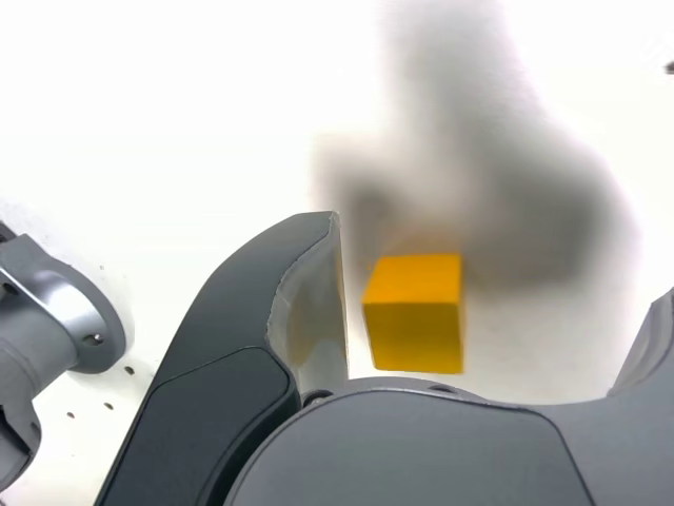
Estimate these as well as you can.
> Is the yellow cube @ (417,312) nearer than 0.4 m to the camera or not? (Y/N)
Y.
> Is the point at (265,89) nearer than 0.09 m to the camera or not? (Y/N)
N.
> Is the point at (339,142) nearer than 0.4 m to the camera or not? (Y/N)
Y.
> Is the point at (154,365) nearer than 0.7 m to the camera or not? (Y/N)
Y.
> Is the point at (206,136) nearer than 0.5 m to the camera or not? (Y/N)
Y.
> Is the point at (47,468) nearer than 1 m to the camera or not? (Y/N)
Y.
